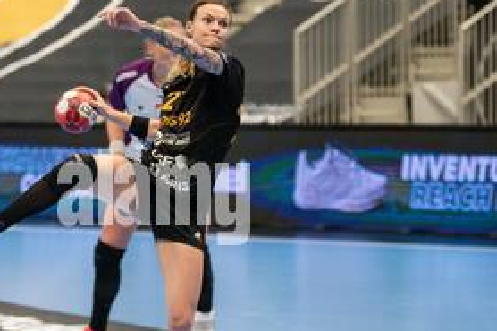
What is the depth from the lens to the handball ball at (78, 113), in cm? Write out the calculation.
Edges: (75, 88), (75, 133)
True size across the view ≈ 23.6 cm
Apparent size = 133 − 88 = 45 px
Focal length ≈ 3370 px
Depth = focal length × true size / apparent size = 3370 × 23.6 / 45 = 1767.4 cm
